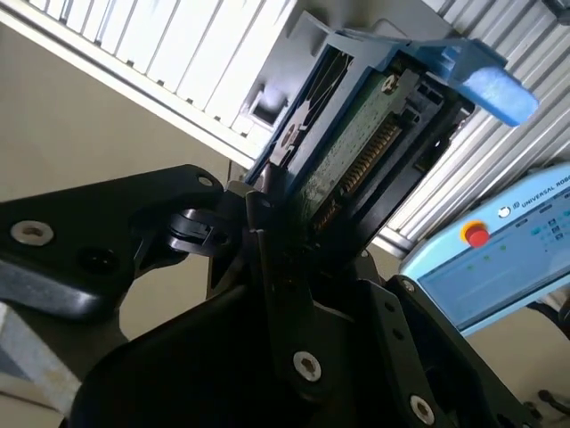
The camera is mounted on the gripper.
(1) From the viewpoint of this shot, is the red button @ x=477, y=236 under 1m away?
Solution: yes
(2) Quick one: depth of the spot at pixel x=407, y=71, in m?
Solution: It's about 0.094m away.
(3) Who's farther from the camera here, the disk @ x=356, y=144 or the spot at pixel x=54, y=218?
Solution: The disk @ x=356, y=144 is more distant.
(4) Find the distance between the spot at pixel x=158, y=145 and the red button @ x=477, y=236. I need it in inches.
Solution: approx 45.7in
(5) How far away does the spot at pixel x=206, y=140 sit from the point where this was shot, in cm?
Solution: It's roughly 47.2cm from the lens.
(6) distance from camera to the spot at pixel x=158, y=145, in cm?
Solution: Roughly 132.4cm.
